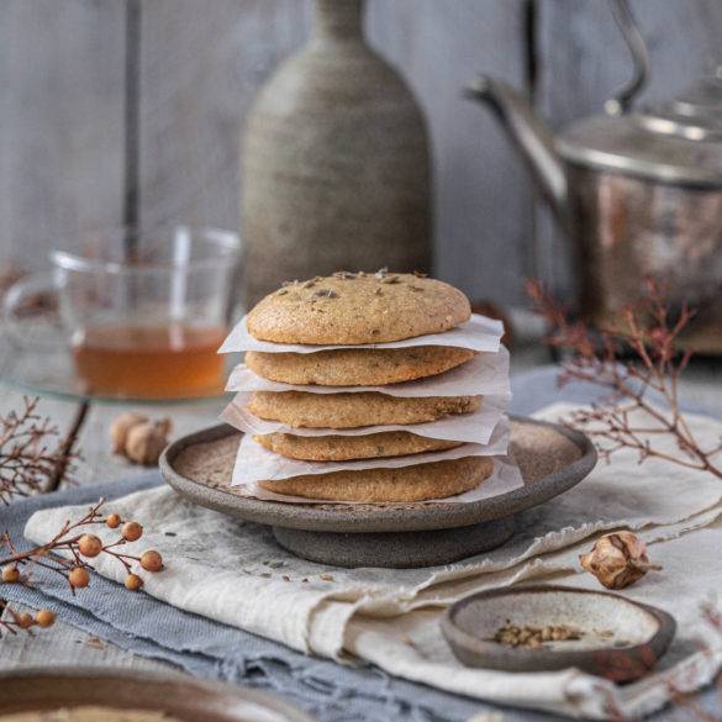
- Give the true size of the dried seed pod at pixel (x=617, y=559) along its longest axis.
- approximately 1.1 in
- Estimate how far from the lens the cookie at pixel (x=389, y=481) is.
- approximately 27.9 in
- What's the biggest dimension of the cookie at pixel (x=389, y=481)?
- approximately 3.2 in
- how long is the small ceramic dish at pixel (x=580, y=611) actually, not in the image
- approximately 2.9 in
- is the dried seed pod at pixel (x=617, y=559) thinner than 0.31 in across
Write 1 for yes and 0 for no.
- 0
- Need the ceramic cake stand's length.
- approximately 5.8 in
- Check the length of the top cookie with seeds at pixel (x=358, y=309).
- approximately 3.1 in
